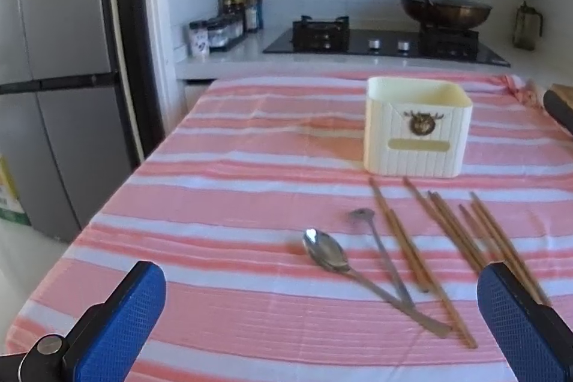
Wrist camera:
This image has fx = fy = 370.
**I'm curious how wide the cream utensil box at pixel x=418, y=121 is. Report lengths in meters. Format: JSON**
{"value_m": 0.157}

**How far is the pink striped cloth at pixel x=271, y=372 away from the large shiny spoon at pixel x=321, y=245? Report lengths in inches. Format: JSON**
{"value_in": 6.7}

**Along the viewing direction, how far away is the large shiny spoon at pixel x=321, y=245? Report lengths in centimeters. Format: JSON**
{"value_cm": 42.8}

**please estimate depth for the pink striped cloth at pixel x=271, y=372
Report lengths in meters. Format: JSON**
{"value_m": 0.289}

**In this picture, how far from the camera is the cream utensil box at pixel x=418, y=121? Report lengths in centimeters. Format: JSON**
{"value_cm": 52.7}

